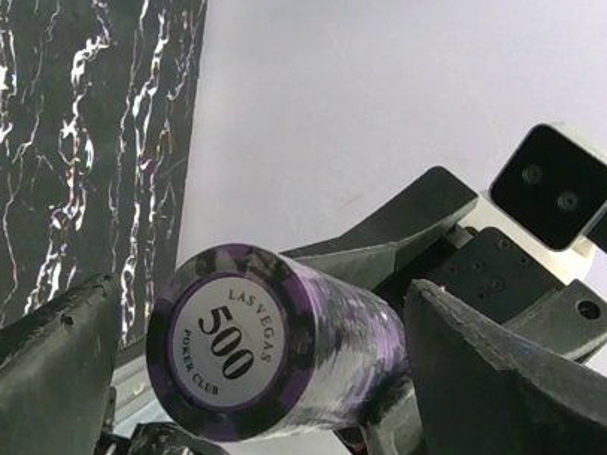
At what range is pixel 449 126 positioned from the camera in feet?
2.38

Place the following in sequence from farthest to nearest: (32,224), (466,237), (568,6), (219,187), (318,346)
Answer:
(219,187) → (568,6) → (32,224) → (466,237) → (318,346)

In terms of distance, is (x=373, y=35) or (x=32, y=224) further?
(x=373, y=35)

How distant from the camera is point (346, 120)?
75.0 cm

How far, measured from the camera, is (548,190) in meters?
0.27

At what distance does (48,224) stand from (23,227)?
0.03 metres

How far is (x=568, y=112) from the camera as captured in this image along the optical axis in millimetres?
700

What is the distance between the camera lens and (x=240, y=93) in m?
0.78

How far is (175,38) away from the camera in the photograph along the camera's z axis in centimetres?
67.0

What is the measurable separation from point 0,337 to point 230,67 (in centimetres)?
70.7

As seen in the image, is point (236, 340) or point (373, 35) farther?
point (373, 35)

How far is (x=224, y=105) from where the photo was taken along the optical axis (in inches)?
30.70

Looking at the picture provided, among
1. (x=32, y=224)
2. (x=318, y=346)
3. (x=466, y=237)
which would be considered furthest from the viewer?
(x=32, y=224)

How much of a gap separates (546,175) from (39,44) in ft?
1.20

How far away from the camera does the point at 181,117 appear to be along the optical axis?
0.72m

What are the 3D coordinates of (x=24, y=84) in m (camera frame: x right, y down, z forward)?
(-0.199, -0.102, 0.447)

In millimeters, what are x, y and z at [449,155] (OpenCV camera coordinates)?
(162, -80, 729)

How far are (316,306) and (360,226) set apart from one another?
10.4 cm

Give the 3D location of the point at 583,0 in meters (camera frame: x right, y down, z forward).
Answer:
(0.295, -0.239, 0.688)

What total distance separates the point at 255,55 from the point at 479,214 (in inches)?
21.74

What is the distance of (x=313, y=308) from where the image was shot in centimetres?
12.3

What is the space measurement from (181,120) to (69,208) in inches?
8.84
